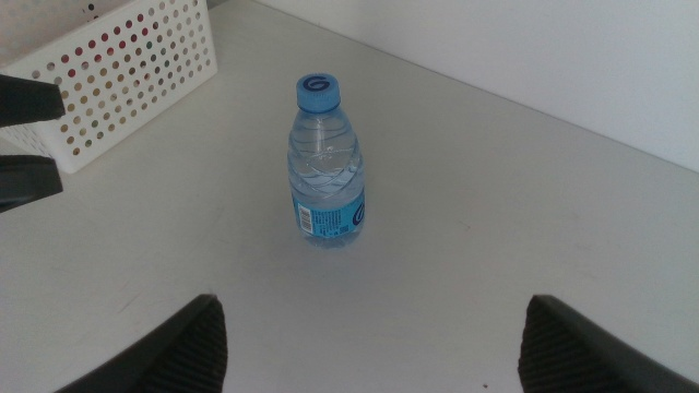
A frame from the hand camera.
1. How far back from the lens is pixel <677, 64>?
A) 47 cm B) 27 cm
A)
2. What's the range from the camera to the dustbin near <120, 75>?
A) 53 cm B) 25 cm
A)
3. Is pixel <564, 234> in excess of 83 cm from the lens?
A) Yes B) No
B)
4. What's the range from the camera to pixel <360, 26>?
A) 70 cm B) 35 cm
A)
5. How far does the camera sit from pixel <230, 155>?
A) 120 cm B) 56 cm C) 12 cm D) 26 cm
B)
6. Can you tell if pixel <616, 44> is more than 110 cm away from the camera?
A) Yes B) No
B)
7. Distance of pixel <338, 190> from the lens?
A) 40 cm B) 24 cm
A)
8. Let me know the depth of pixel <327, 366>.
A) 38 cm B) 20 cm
A)
